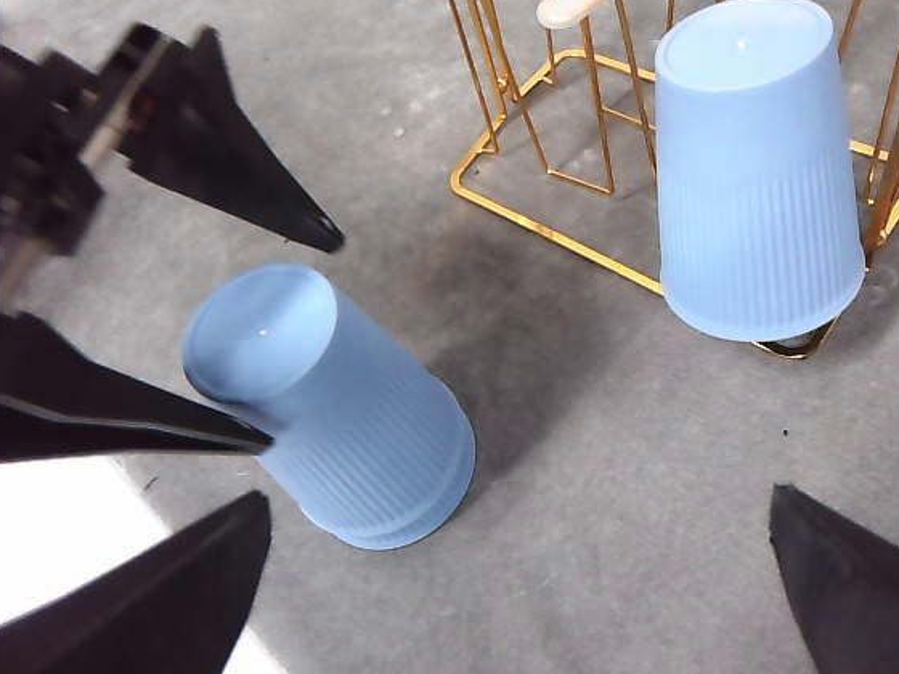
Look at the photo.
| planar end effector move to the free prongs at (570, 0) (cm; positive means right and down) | (2, -9) |
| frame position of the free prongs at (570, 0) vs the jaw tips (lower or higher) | higher |
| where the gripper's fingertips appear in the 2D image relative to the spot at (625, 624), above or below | above |
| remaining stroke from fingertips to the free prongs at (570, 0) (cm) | 19 |
